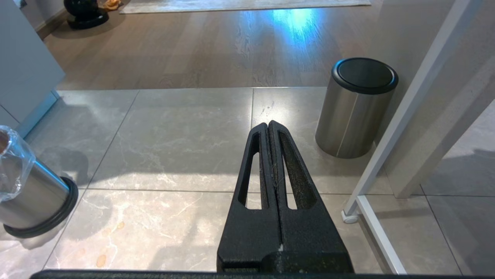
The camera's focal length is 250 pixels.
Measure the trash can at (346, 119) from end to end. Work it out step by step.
True size ≈ 35.9 cm
Edges: (332, 155), (371, 59)
Apparent size = √((371 − 332)² + (155 − 59)²) = 104 px
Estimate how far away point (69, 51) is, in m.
1.576
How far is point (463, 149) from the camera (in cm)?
94.3
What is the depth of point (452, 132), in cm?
60.4
